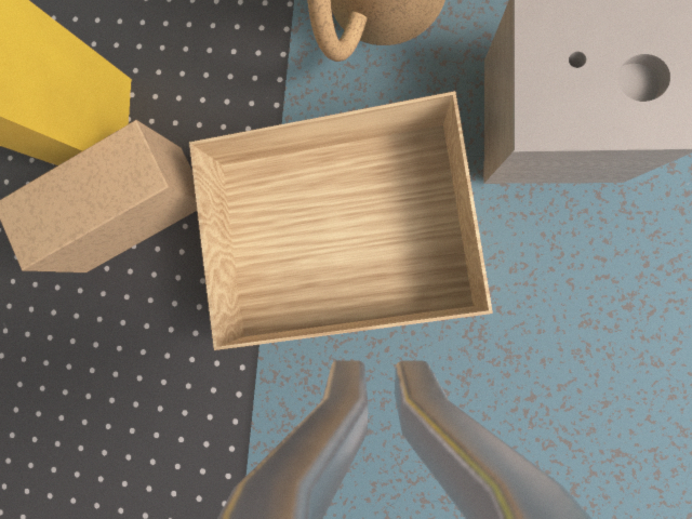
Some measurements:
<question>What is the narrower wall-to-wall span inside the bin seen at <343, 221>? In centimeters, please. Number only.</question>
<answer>11.0</answer>
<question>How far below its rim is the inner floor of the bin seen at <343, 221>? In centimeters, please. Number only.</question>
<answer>4.1</answer>
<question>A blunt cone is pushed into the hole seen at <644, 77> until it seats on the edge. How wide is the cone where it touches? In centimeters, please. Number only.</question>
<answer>2.1</answer>
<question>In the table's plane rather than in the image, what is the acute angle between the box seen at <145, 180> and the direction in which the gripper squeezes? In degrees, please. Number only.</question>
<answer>28</answer>
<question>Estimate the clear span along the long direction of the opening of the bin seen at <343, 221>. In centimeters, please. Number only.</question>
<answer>14.1</answer>
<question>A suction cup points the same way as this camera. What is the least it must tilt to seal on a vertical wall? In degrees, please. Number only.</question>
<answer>83</answer>
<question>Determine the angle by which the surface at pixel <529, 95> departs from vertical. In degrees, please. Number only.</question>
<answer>90</answer>
